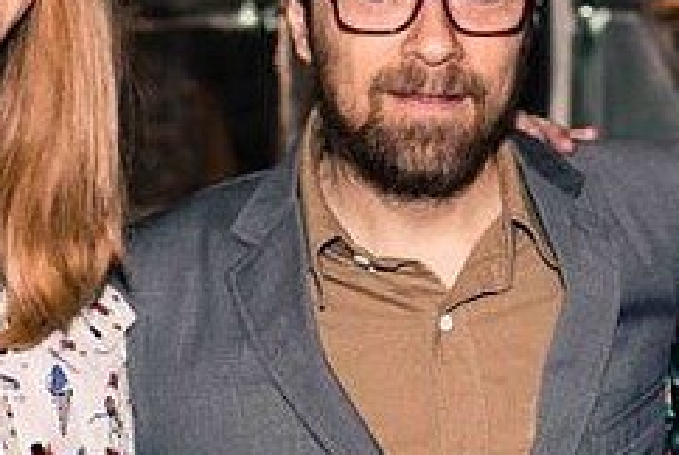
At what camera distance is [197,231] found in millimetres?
2587

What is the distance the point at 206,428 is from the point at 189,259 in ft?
0.69

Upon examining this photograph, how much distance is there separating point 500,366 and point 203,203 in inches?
16.5

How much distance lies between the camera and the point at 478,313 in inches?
98.3

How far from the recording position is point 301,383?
2433 millimetres

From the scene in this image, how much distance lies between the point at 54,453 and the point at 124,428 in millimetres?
139

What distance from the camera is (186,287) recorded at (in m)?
2.53

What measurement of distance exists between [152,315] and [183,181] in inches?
55.2

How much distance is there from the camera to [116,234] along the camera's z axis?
7.99 ft

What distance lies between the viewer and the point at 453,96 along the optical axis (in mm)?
2467

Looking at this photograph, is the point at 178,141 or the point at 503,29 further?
the point at 178,141

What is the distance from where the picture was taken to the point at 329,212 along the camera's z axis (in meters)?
2.57

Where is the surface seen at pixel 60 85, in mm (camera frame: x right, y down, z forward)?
(-304, -154, 2435)

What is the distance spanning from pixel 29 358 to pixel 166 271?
0.29 metres

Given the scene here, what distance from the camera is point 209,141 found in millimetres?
3885

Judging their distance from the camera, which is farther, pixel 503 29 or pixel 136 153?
pixel 136 153

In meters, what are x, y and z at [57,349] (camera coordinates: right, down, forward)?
(-0.29, 0.13, 2.34)

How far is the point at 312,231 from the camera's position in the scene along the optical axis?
2.55m

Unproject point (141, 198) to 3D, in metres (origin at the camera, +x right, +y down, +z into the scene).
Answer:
(-0.35, -0.05, 3.92)

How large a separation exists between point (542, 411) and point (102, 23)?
2.11ft
